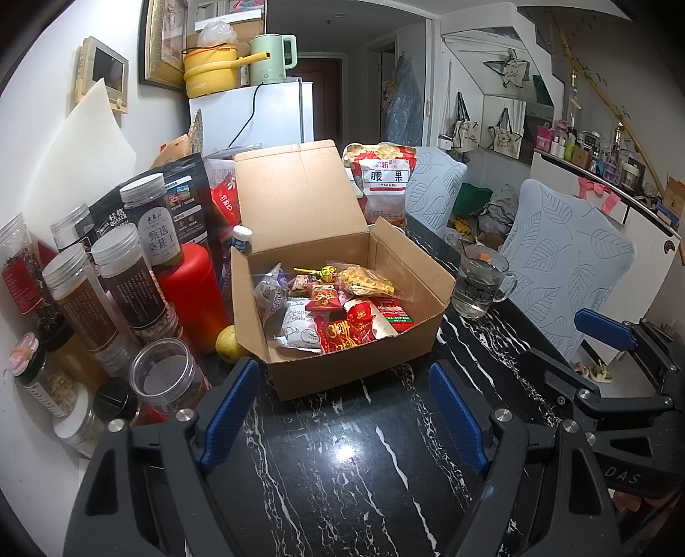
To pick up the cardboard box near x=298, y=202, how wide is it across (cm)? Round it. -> About 28 centimetres across.
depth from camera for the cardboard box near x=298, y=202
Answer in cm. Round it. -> 48 centimetres from the camera.
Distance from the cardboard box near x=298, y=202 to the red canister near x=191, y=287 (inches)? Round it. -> 10 inches
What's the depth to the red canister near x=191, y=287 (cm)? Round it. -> Close to 30 centimetres.
